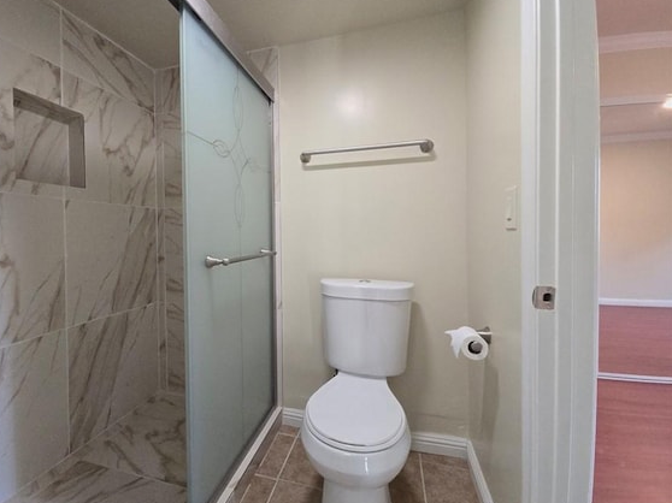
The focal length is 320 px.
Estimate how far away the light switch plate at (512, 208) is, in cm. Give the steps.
Opposite edges: (511, 186), (511, 231)
Actual size ≈ 13.2 cm
Size in pixels = 231 - 186 = 45 px
Depth = focal length · actual size / size in pixels = 320 · 13.2 / 45 = 93.9 cm
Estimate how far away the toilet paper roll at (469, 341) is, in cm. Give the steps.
Opposite edges: (450, 344), (488, 344)
Actual size ≈ 13.7 cm
Size in pixels = 488 - 450 = 38 px
Depth = focal length · actual size / size in pixels = 320 · 13.7 / 38 = 115.4 cm
